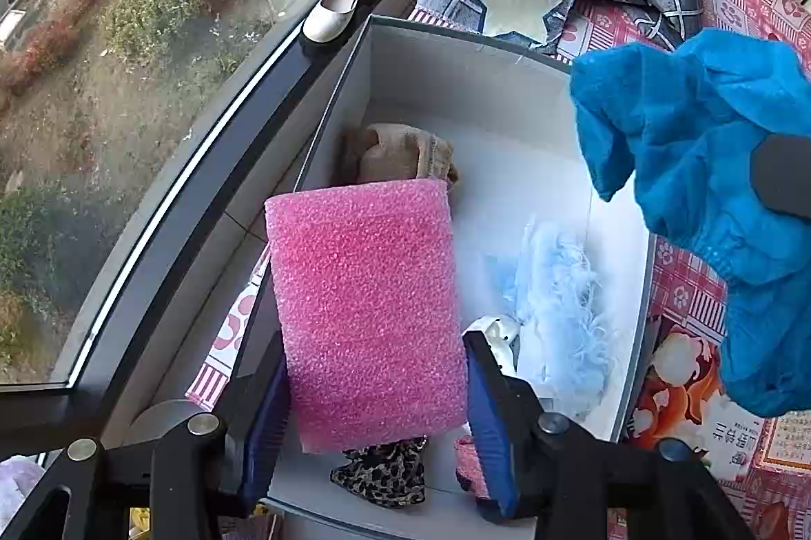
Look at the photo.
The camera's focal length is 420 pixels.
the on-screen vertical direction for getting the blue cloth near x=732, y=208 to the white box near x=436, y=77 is up
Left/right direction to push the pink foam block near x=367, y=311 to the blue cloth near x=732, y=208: right.
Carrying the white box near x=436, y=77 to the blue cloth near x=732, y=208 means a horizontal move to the right in the frame.
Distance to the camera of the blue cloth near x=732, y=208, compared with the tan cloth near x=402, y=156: closer.
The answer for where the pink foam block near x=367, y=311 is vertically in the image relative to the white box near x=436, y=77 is down.
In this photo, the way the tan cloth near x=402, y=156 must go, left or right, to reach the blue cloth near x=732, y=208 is right.
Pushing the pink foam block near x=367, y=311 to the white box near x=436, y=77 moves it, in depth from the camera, farther
